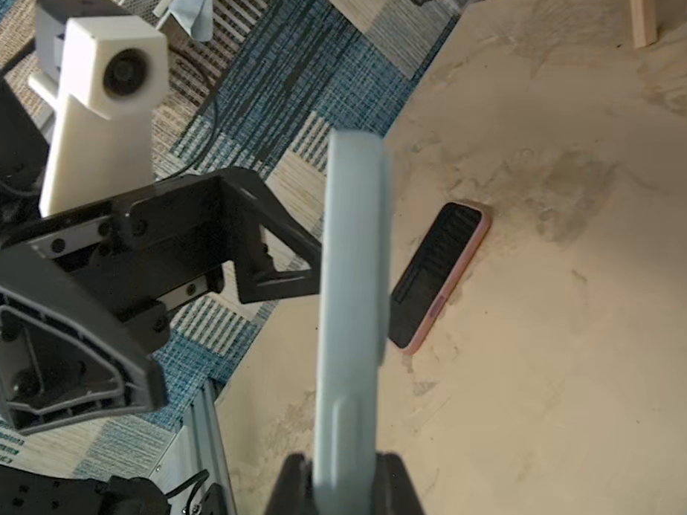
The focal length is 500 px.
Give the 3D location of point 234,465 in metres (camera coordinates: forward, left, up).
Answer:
(0.660, 0.137, -0.240)

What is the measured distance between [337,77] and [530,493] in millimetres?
630

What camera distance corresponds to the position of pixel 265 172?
80.1cm

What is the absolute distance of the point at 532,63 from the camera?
0.56 metres

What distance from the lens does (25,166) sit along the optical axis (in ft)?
0.79

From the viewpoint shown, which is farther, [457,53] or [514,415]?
[457,53]

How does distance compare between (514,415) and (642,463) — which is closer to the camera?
(642,463)

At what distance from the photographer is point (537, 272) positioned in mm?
416

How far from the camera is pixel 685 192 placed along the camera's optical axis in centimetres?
34.8

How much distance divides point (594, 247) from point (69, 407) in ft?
1.17

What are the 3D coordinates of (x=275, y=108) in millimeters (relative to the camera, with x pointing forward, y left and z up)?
(778, 108, 223)

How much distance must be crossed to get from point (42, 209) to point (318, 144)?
63.2cm

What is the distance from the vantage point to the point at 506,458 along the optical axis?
366 mm

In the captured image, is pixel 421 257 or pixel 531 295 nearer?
pixel 531 295

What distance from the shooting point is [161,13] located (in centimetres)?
60.0

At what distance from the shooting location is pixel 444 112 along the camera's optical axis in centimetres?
67.1

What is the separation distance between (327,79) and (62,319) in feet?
2.26

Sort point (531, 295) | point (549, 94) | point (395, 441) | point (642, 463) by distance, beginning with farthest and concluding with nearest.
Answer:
point (549, 94)
point (395, 441)
point (531, 295)
point (642, 463)

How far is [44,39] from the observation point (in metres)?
0.19

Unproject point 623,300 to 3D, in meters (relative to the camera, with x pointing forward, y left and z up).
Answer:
(0.349, -0.192, -0.026)

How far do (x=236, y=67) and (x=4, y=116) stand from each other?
0.55 metres

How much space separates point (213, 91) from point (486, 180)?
1.441 ft

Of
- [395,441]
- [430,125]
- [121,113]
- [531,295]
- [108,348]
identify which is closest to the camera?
[108,348]
